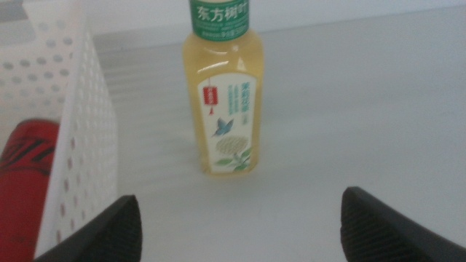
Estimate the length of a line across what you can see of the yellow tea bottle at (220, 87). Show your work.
Real span ≈ 5.5 cm
Endpoints: (188, 87), (261, 87)
Span in pixels = 261 − 188 = 73 px
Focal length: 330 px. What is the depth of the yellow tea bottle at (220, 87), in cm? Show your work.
Depth = focal length × real span ÷ span in pixels = 330 × 5.5 ÷ 73 = 24.9 cm
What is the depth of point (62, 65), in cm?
32.8
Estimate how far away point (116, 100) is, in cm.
43.1
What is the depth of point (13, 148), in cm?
27.5
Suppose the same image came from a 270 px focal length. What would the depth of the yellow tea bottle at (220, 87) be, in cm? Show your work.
Depth = focal length × real span ÷ span in pixels = 270 × 5.5 ÷ 73 = 20.3 cm
